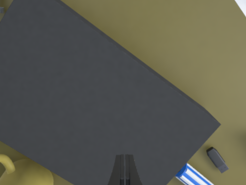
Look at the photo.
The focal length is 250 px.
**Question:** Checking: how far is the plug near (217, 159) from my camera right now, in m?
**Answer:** It's roughly 0.335 meters from the lens.

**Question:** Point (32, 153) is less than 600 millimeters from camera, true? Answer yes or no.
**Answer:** yes

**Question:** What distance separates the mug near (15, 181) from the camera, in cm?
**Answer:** Its depth is about 28.8 centimeters.

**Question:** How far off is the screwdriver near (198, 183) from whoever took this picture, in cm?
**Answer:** Around 32.8 centimeters.

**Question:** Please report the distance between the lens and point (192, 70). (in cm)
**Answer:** The camera is 30.5 centimeters from point (192, 70).

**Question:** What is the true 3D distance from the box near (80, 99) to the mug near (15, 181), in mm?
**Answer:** 130 millimeters

